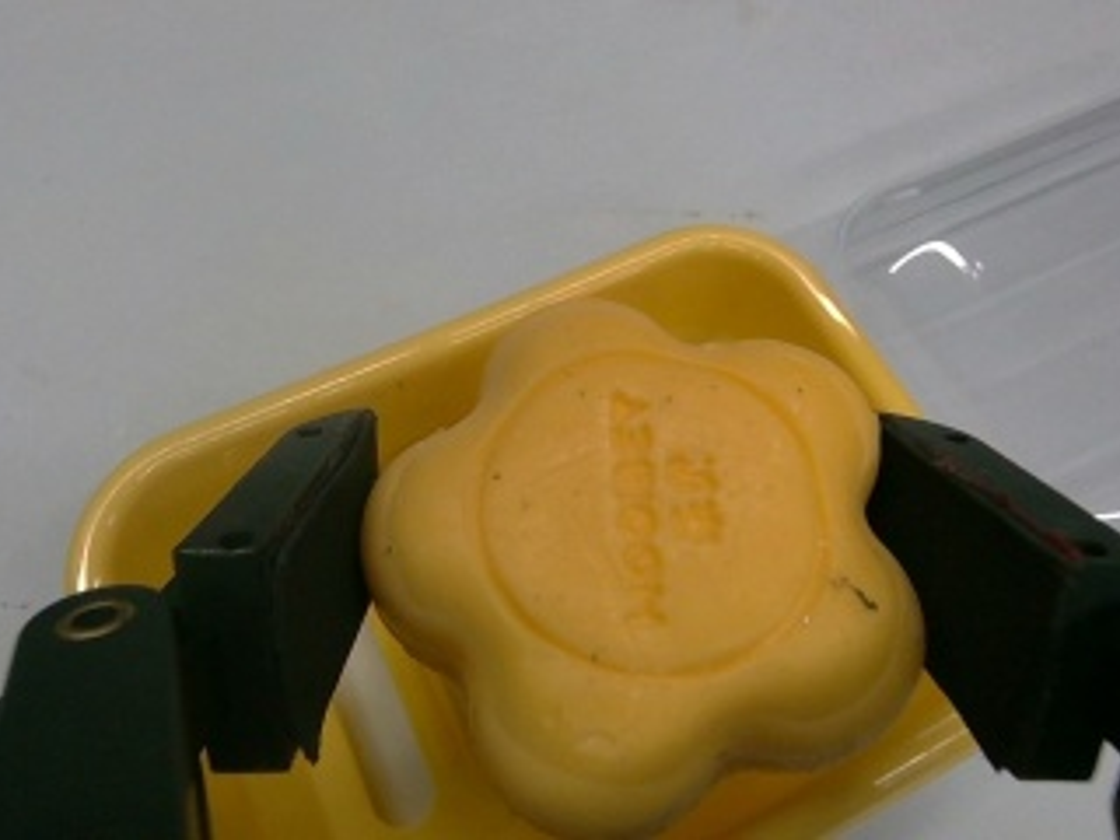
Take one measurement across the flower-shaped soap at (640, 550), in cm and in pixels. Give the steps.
True size ~ 4.9 cm
Opposite edges: (548, 313), (725, 766)
Apparent size = sqrt((725 - 548)**2 + (766 - 313)**2) = 486 px
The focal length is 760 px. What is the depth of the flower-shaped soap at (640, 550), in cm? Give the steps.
Distance from the camera = focal length * true size / apparent size = 760 * 4.9 / 486 = 7.7 cm
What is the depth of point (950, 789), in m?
0.131
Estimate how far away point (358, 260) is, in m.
0.175
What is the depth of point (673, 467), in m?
0.076
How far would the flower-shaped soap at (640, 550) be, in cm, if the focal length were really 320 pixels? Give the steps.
Distance from the camera = focal length * true size / apparent size = 320 * 4.9 / 486 = 3.2 cm
